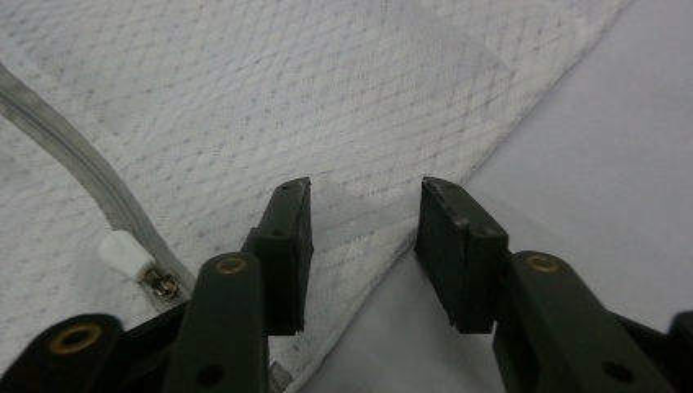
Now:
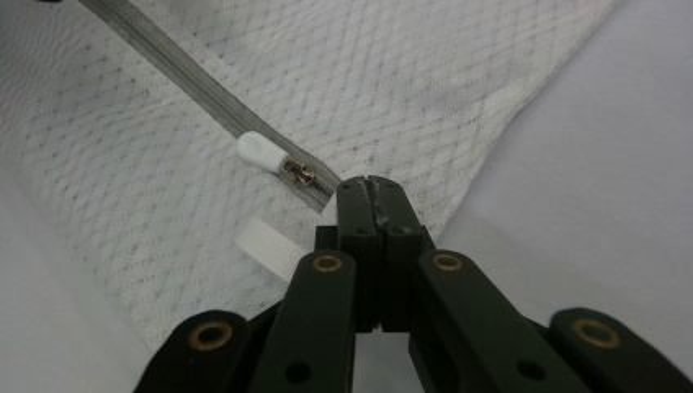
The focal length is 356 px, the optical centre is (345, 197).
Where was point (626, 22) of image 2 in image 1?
[572, 111]
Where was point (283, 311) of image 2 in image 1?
on the gripper
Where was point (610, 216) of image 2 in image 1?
hidden
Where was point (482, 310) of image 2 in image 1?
on the gripper
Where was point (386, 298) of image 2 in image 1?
on the gripper
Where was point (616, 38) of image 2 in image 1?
[563, 128]
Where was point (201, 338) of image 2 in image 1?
on the gripper
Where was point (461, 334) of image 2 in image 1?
on the gripper
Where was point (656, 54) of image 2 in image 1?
[599, 150]
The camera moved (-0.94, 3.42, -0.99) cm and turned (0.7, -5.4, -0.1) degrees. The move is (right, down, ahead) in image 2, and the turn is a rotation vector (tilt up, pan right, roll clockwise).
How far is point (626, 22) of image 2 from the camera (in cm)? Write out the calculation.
Same point in image 1: (572, 111)
Lens distortion: small
Corrected for the turn = (572, 111) rotated by (-0.7, 5.4, 0.1) degrees = (622, 110)
Parallax in y = 110 − 22 = 88 px
Pixels from centre = 110 − 197 = -87 px
Depth = (focal length × move down − pixels from centre × move ahead) ÷ parallax = (356 × 3.42 − (-87) × (-0.99)) ÷ 88 = (1217.52 − 86.13) ÷ 88 = 1131.39 ÷ 88 = 12.9 cm
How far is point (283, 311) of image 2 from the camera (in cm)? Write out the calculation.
Same point in image 1: it moves with the camera, so can't triangulate
Estimated depth ≈ 5.8 cm
